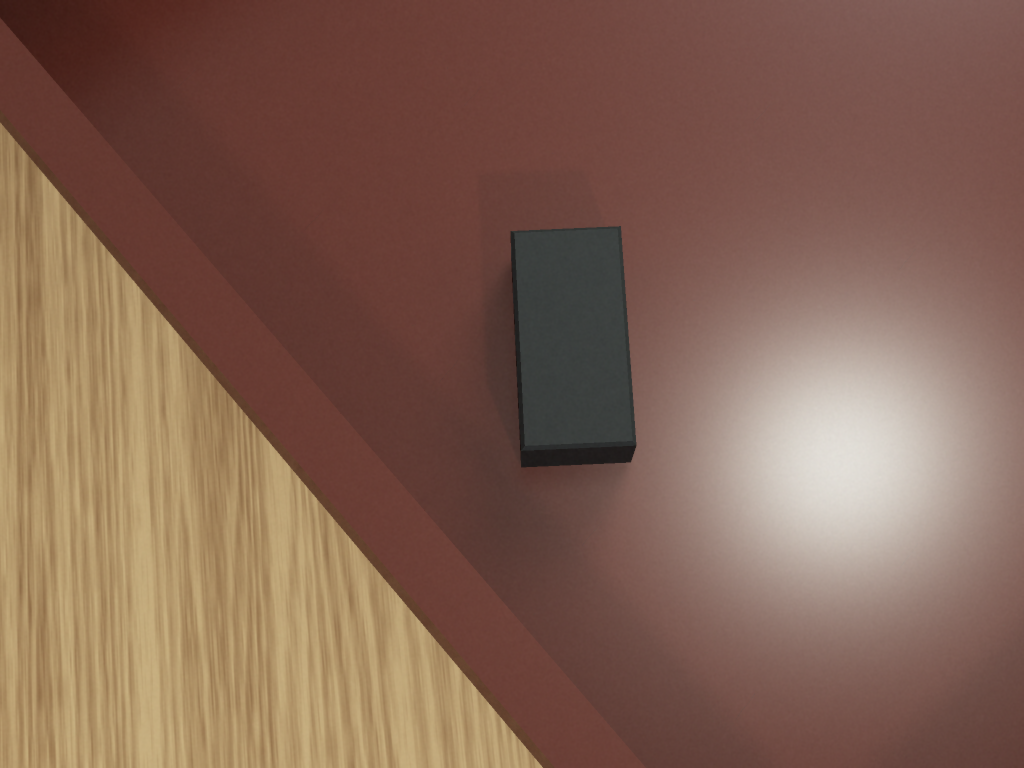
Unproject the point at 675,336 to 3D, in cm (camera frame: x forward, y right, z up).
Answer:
(36.7, 4.2, 1.2)

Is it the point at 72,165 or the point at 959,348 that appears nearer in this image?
the point at 72,165

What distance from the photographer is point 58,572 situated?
35.4cm

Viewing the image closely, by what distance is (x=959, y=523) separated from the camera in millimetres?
353

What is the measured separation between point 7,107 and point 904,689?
0.803 feet

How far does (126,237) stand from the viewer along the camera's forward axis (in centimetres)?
29.8

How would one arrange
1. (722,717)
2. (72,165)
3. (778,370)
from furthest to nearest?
(778,370) → (722,717) → (72,165)

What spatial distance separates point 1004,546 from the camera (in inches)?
13.82

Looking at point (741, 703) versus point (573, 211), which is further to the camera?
point (573, 211)

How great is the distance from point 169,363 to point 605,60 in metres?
0.142

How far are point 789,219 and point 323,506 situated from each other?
0.467 ft

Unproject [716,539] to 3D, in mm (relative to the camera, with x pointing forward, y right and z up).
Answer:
(352, 51, -38)

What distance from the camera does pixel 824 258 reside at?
37.2cm

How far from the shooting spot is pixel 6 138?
0.387 m

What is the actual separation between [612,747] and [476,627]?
0.034 metres

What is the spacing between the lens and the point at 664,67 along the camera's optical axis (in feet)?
1.273

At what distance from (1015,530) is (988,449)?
21 mm

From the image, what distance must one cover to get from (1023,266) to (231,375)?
0.209 metres

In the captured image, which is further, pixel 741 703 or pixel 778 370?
pixel 778 370

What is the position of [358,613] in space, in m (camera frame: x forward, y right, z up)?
(0.351, -0.038, -0.056)

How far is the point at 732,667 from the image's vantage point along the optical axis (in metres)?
0.343

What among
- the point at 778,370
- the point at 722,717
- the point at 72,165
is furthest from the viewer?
the point at 778,370

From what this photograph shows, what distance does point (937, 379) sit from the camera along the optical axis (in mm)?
363
